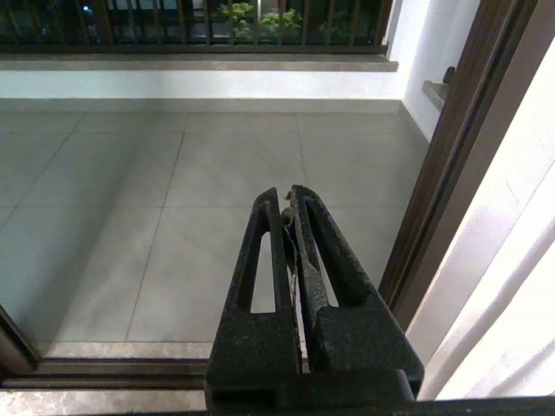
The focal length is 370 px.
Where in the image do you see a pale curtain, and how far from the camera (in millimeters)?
(550, 231), 404 millimeters

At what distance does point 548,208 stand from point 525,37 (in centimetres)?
17.8

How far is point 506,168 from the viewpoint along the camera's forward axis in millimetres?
443

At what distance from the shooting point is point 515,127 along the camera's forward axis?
0.42 metres

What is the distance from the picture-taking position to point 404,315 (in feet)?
2.39

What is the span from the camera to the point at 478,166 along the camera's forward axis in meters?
0.47

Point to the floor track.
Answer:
[115,370]

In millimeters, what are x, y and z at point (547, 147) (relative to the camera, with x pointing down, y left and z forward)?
(-62, -274, 390)

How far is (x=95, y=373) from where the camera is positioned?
0.98m

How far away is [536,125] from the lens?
0.40 metres

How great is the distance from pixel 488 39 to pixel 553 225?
0.709 ft

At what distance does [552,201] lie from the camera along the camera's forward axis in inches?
15.53

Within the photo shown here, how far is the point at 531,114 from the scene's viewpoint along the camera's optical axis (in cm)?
40.2

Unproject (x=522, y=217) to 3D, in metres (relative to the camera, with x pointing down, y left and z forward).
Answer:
(0.011, -0.276, 0.431)
